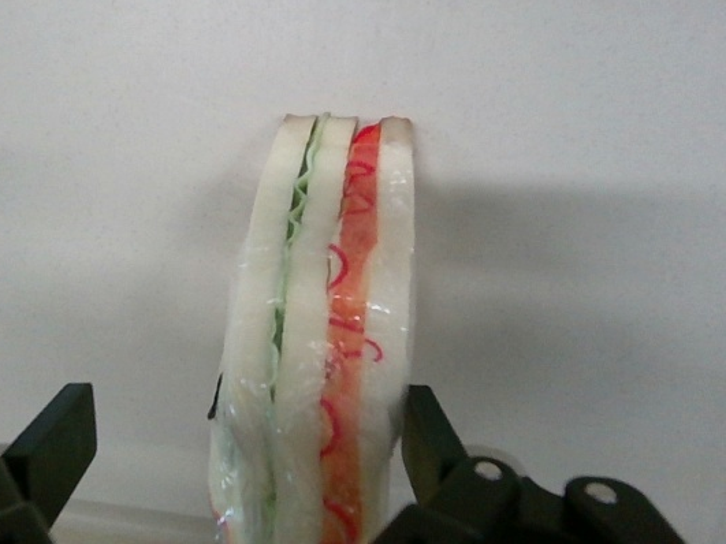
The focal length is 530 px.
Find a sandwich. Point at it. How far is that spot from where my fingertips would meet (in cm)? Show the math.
Where the fingertips would meet: pixel (252, 392), depth ≈ 16.3 cm
Sandwich: pixel (323, 339), depth ≈ 13.4 cm
Forward = object depth - fingertip depth = 13.4 - 16.3 = -2.9 cm
Right of the fingertips ≈ 2.0 cm
Down from the fingertips ≈ -2.3 cm
Distance = √(forward² + right² + down²) = √((-2.9)² + 2.0² + (-2.3)²) = 4.2 cm
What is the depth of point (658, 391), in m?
0.20
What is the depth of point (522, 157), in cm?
18.9
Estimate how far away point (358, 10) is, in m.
0.18
